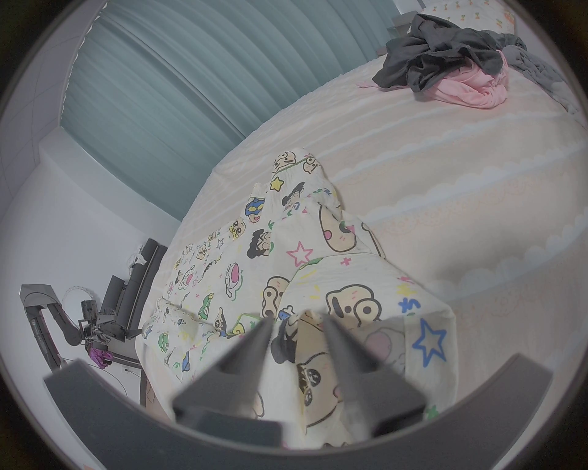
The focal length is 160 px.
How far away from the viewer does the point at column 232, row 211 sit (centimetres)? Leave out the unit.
36.0
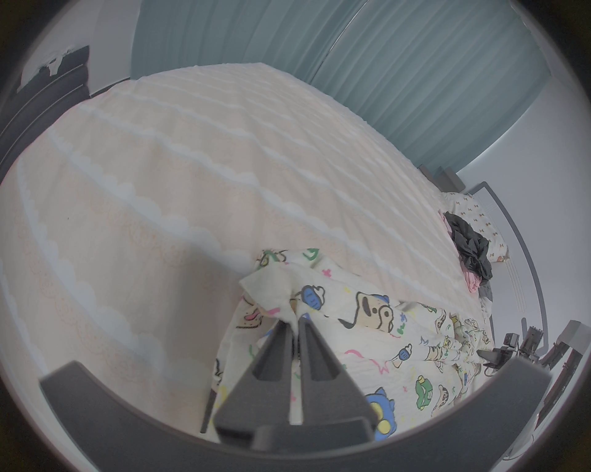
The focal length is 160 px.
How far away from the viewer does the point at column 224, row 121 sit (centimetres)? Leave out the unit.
18.9
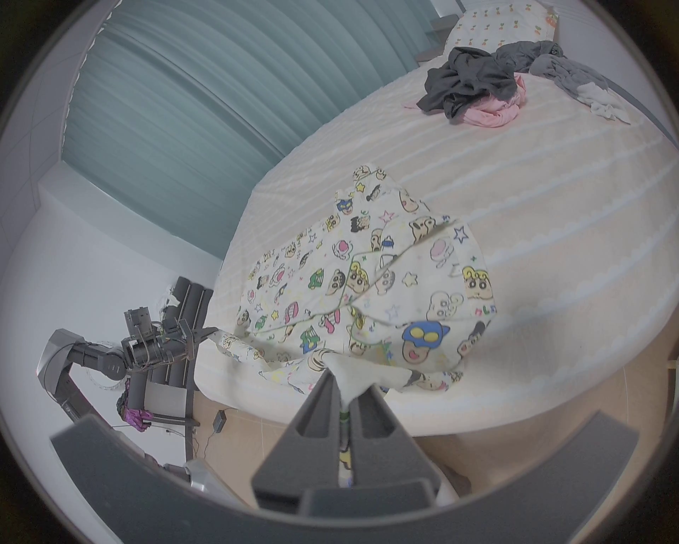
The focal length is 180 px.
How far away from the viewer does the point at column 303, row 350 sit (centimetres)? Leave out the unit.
31.0
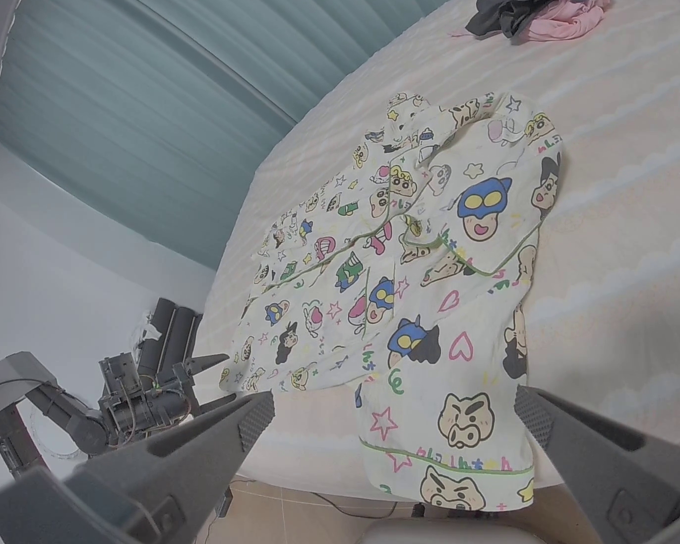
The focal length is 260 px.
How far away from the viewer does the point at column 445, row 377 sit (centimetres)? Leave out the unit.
18.7
